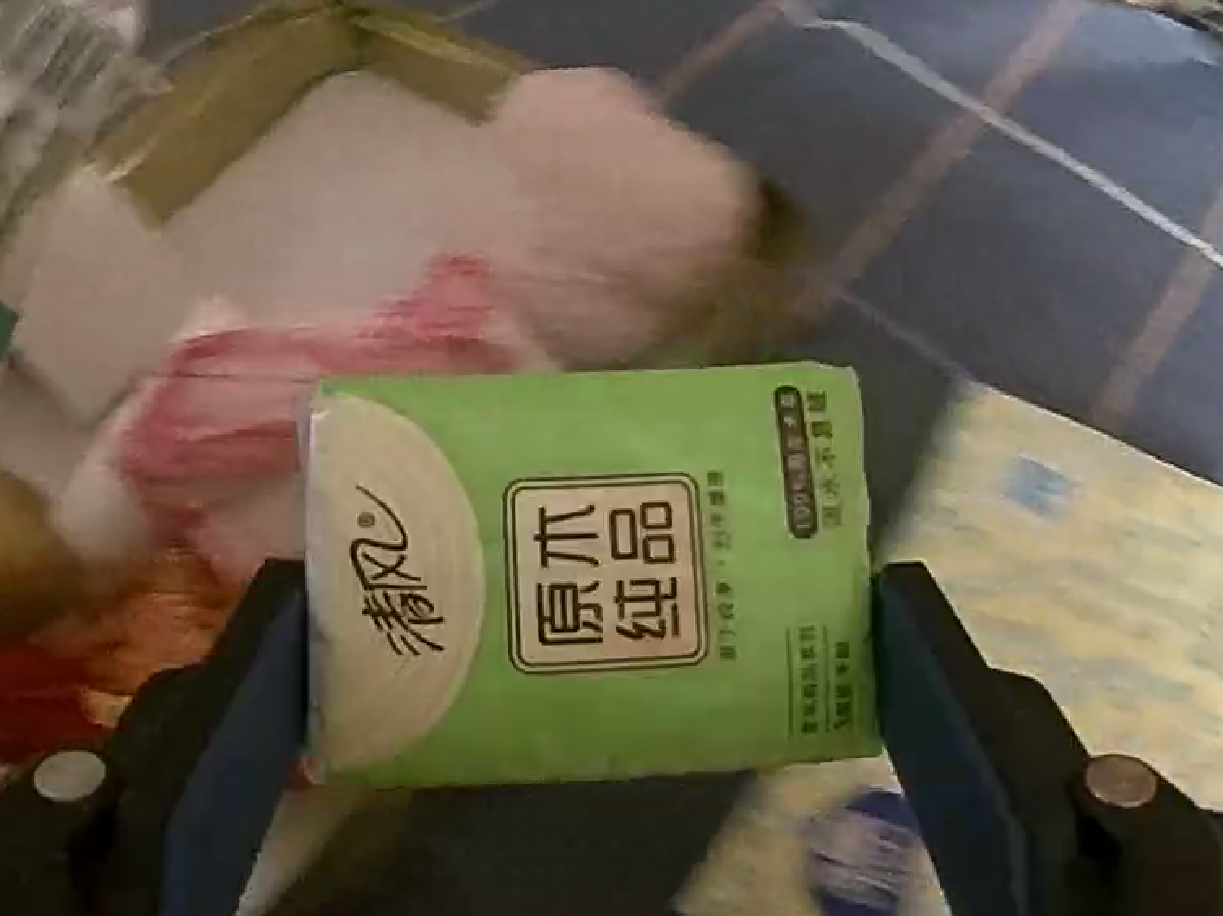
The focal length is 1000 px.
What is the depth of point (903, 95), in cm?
32.8
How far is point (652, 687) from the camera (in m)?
0.106
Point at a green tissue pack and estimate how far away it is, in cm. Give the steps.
Location: (554, 574)
Edge pixels: (310, 584), (868, 565)
Size in the image = sqrt((868 - 310)^2 + (584 - 565)^2) = 558 px
Real size: about 6.5 cm
Distance = focal length * real size / size in the image = 1000 * 6.5 / 558 = 11.6 cm
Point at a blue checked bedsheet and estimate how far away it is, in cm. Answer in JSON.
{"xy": [1050, 192], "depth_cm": 29.9}
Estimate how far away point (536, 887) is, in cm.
20.4
